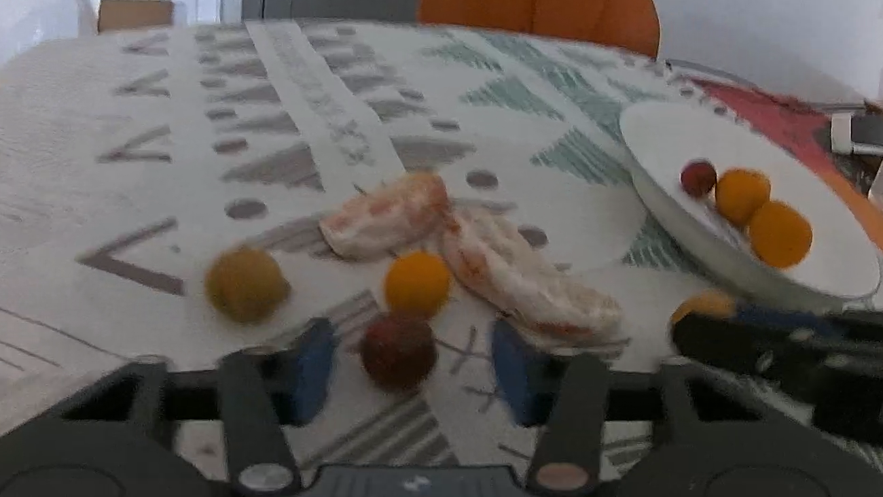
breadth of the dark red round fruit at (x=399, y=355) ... 1in
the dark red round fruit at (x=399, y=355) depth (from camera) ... 6in
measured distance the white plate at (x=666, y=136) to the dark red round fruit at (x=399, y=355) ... 10in
